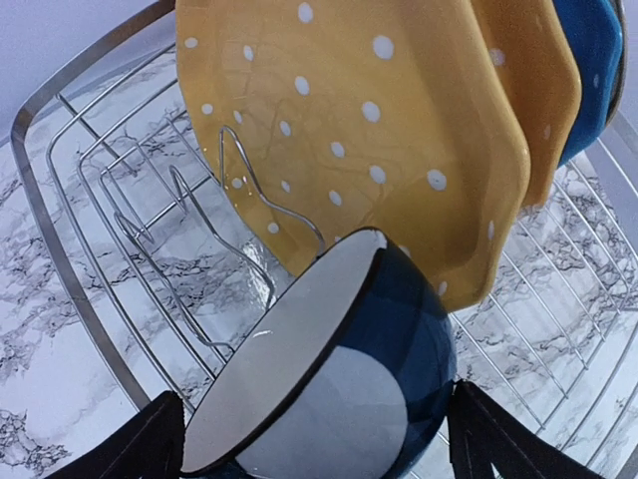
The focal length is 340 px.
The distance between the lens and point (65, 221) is 244mm.
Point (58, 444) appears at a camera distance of 197mm.
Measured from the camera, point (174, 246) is 240mm away.
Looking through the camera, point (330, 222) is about 175mm away.
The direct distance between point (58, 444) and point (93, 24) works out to 376mm.
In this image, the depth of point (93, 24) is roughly 237mm.
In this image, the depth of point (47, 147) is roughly 261mm.
